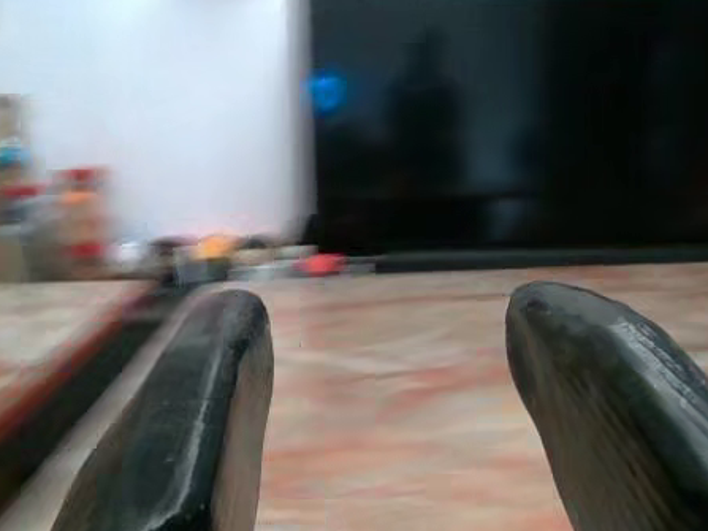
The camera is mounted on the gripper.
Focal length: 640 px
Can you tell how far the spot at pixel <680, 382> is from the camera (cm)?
6.8 centimeters
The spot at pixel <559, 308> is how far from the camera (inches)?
3.5 inches
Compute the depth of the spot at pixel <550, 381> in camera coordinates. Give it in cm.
8.7 centimeters
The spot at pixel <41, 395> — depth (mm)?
524 millimeters
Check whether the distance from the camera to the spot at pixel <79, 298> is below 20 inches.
no
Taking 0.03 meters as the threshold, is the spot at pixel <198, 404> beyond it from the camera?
yes
